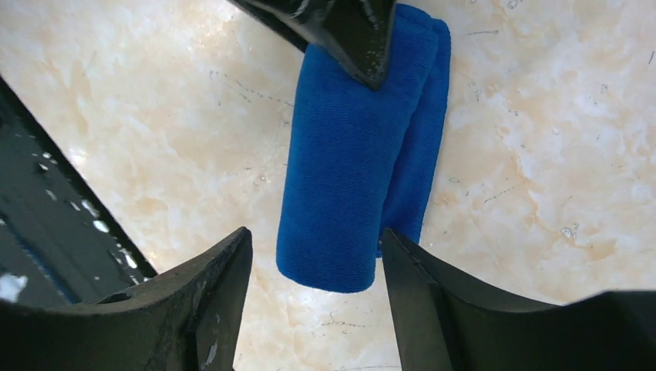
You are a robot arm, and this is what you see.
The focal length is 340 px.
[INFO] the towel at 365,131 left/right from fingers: 2.3cm right
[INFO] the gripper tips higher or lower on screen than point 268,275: higher
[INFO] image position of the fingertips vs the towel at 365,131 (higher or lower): lower
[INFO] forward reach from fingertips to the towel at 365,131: 5.4cm
